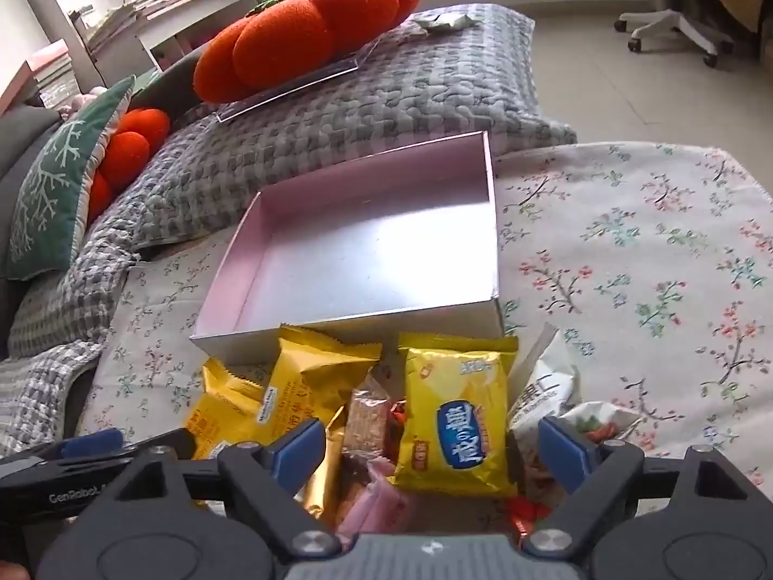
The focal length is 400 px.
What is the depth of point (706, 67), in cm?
102.0
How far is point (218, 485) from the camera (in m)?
0.079
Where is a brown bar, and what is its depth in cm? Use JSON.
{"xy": [366, 422], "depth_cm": 21.3}
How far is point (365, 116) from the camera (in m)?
0.384
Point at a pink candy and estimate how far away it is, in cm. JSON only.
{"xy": [375, 497], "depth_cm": 19.1}
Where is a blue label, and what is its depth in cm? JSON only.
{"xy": [461, 422], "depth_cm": 18.5}
